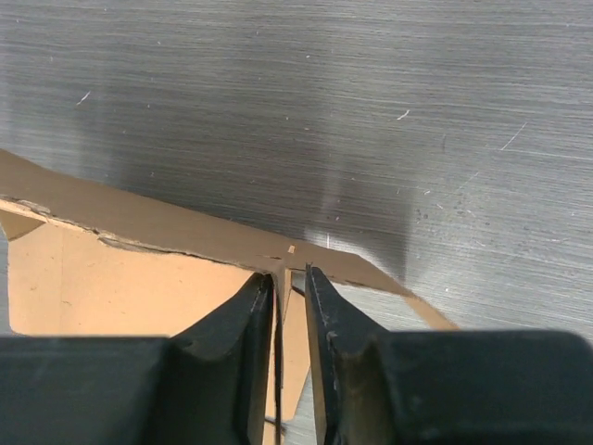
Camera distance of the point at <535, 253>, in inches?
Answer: 13 inches
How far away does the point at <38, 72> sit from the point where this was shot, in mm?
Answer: 406 millimetres
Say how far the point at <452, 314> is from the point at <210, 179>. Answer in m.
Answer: 0.28 metres
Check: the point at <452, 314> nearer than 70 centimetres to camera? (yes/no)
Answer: yes
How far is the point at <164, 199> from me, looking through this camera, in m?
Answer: 0.40 metres
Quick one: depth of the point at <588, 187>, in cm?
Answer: 30 centimetres
